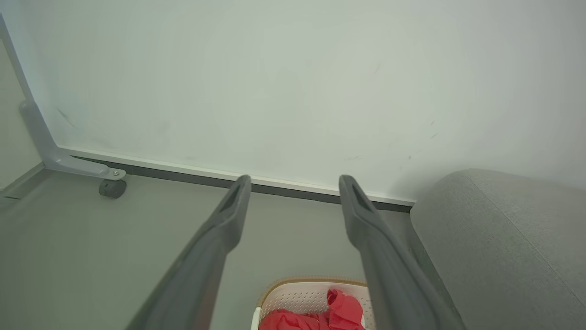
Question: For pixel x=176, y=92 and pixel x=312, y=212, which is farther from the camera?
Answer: pixel x=312, y=212

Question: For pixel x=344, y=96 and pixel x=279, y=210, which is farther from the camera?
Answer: pixel x=279, y=210

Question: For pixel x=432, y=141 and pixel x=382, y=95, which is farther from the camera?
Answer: pixel x=432, y=141

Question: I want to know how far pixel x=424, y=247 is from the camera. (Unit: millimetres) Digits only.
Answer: 627

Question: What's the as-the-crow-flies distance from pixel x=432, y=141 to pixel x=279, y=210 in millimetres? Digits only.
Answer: 549

